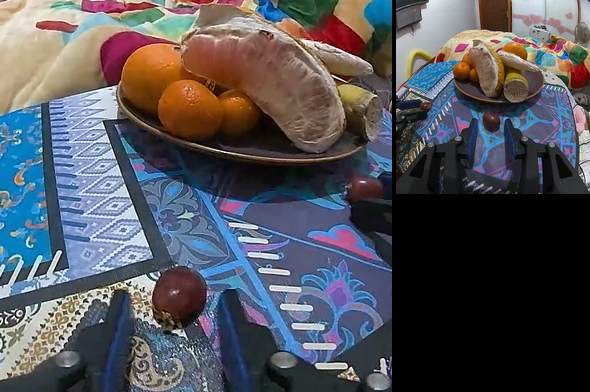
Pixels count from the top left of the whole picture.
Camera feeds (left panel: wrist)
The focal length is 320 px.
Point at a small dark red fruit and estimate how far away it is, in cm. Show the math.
Location: (180, 293)
Endpoints: (164, 326), (193, 269)
Size in the image = √((193 − 164)² + (326 − 269)²) = 64 px
Actual size ≈ 2.6 cm
Distance = focal length × actual size / size in the image = 320 × 2.6 / 64 = 13.0 cm
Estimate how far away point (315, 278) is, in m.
0.138
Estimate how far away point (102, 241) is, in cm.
15.2
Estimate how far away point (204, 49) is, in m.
0.168
